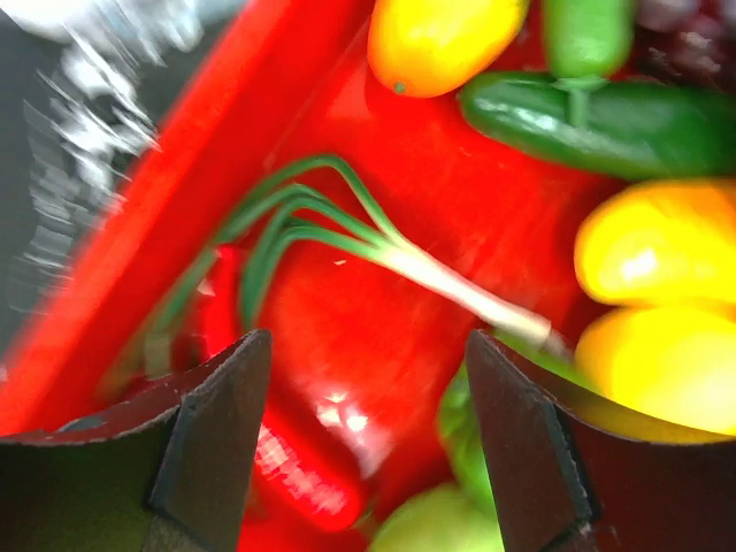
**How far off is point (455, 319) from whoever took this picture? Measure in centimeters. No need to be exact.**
Somewhere near 25 cm.

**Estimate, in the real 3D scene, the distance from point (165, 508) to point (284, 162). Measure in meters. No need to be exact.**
The distance is about 0.19 m.

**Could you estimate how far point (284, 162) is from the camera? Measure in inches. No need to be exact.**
9 in or so.

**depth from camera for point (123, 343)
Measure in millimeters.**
It's 204 mm away.

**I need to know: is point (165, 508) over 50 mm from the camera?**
yes

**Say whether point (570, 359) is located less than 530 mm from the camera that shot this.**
yes

